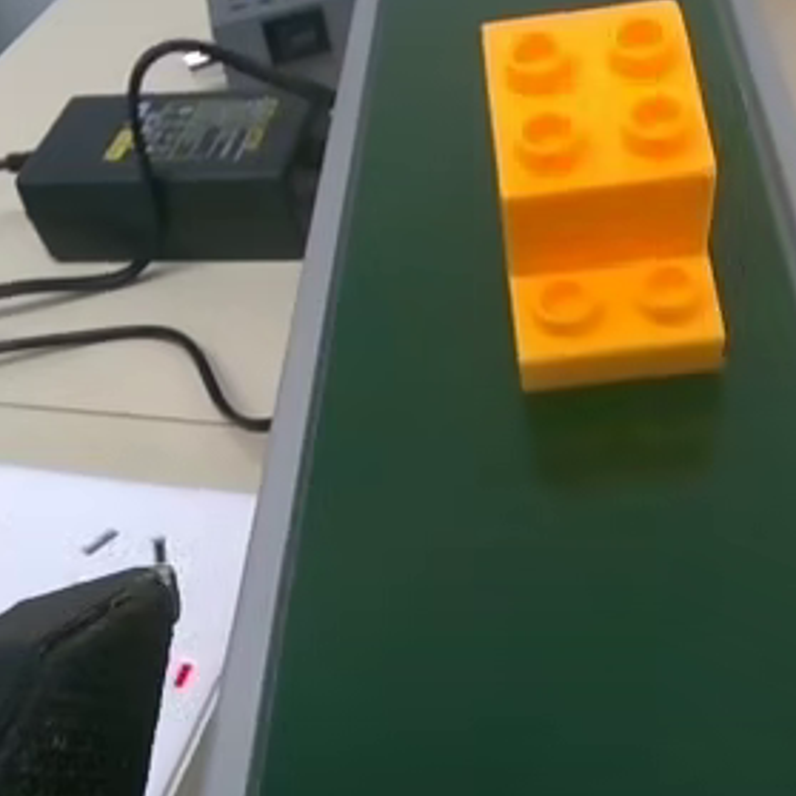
(1) Before I do anything, I need to know how wide the block at pixel (640, 320) is.
Solution: ~0.02 m
(2) Length of the block at pixel (640, 320)?
Solution: ~0.03 m
(3) Tell me the distance from the viewpoint to the block at pixel (640, 320).
Solution: ~0.18 m
